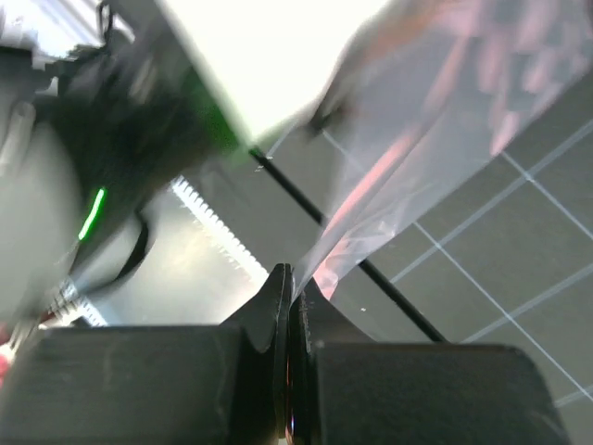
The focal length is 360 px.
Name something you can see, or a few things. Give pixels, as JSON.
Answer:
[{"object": "clear bag", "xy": [417, 167]}]

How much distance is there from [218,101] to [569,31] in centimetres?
32.0

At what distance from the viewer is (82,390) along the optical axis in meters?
0.030

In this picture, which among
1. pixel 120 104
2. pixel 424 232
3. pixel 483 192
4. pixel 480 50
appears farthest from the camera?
pixel 424 232

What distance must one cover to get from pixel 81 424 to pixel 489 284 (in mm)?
420

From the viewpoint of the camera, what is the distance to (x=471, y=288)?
391 mm

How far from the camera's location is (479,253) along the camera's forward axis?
37.8 centimetres

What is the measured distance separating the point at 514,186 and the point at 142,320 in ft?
1.945

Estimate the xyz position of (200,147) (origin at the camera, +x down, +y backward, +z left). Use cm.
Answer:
(-3.0, -14.8, 4.0)

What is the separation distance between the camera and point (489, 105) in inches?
13.20

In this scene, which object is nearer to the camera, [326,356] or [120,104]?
[326,356]

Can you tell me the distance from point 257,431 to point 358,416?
0.126 ft

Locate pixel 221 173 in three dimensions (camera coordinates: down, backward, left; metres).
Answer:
(-0.064, -0.479, 0.100)

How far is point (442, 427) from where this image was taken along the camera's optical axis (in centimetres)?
2.8

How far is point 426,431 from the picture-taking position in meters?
0.028

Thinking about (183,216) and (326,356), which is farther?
(183,216)

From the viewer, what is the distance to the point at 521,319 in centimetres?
37.9

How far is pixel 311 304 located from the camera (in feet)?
0.306
